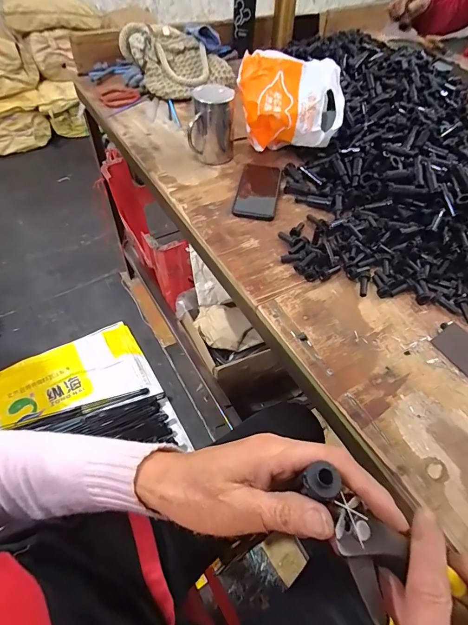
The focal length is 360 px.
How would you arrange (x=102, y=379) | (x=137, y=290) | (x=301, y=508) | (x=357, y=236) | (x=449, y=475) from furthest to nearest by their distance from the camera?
(x=137, y=290) → (x=102, y=379) → (x=357, y=236) → (x=449, y=475) → (x=301, y=508)

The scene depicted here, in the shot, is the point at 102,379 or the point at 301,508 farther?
the point at 102,379

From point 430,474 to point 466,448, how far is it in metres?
0.054

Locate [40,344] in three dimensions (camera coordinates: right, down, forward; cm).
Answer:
(-68.7, 11.3, 128.7)

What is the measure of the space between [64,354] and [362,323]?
1065mm

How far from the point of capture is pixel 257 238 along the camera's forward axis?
592 millimetres

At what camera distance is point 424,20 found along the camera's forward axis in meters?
1.059

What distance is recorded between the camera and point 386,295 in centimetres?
51.5

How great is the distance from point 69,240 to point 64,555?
4.700ft

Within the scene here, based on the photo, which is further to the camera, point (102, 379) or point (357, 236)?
point (102, 379)

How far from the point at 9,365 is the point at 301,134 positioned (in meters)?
1.159

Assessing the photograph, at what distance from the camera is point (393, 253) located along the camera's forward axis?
560mm

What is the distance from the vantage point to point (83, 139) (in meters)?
2.047

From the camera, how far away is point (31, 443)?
1.037 ft

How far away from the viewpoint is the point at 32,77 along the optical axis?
5.760ft

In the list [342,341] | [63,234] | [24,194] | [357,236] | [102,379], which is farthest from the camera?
[24,194]

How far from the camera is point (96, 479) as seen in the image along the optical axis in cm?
26.4

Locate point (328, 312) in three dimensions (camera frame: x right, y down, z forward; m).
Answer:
(0.131, 0.000, 0.504)

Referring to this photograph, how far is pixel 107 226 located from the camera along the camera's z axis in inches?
63.77

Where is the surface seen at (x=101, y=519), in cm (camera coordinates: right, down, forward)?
(-15.6, 24.3, 42.6)

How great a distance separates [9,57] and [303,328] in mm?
2016

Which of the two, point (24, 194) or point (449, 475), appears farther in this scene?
point (24, 194)

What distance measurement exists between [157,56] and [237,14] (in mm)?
280
